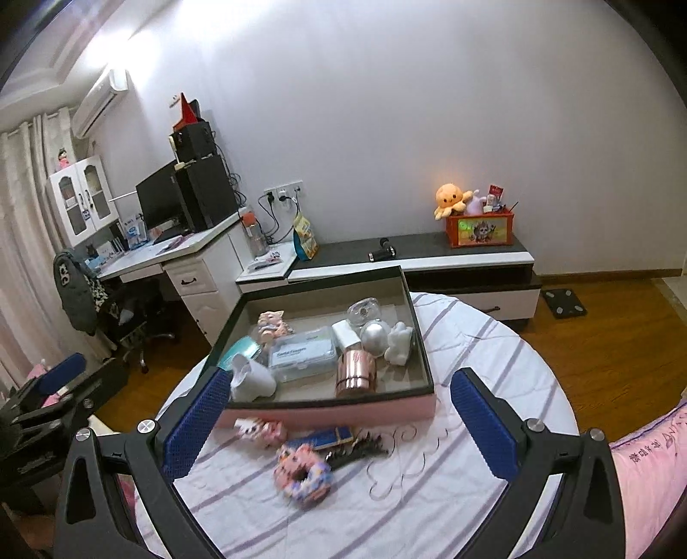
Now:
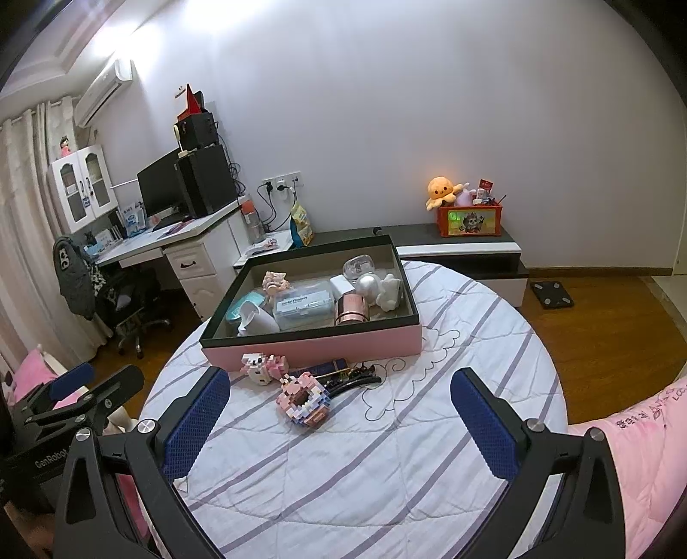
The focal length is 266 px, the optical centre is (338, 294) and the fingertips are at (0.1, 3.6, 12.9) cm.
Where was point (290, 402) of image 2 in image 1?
[289, 478]
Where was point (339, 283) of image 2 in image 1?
[342, 331]
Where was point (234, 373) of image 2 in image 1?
[229, 430]
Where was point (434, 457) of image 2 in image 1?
[441, 538]
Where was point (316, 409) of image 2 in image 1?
[316, 490]
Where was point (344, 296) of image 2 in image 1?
[348, 352]
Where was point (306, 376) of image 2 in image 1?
[304, 451]
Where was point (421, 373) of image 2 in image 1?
[433, 443]
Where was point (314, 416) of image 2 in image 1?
[314, 495]
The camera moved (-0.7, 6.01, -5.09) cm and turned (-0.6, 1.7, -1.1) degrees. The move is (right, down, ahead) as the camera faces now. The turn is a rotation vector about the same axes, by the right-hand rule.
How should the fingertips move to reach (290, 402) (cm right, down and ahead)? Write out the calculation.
In image 1: (289, 478)
Lens distortion: too large to triangulate
Depth by eye: about 25.6 cm
Right of the camera: about -4.9 cm
Down from the camera: about 11.1 cm
Offset = (right, down, depth) - fingertips = (-4.9, 11.1, 25.6) - (0.1, 3.6, 12.9) = (-5.0, 7.5, 12.7) cm
If I closed now, would that point be between the fingertips? no
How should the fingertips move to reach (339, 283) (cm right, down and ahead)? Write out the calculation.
In image 1: (342, 331)
Lens distortion: small
With the camera's turn undone = (342, 331) rotated by (0.6, -1.7, 1.1) degrees = (333, 328)
Disparity in y = 328 - 283 = 45 px
Pixels from centre = 328 - 294 = 34 px
Depth = (focal length * move down - pixels from centre * move ahead) / disparity = (266 * 6.01 - 34 * (-5.09)) / 45 = (1598.66 - (-173.06)) / 45 = 1771.72 / 45 = 39.4 cm
Right of the camera = (x - centre x) * depth / focal length = (339 - 338) * 39.4 / 266 = 0.1 cm
Down from the camera = (y - centre y) * depth / focal length = (283 - 294) * 39.4 / 266 = -1.6 cm
Offset = (right, down, depth) - fingertips = (0.1, -1.6, 39.4) - (0.1, 3.6, 12.9) = (0.0, -5.2, 26.5) cm
If I closed now, would that point be between the fingertips? no
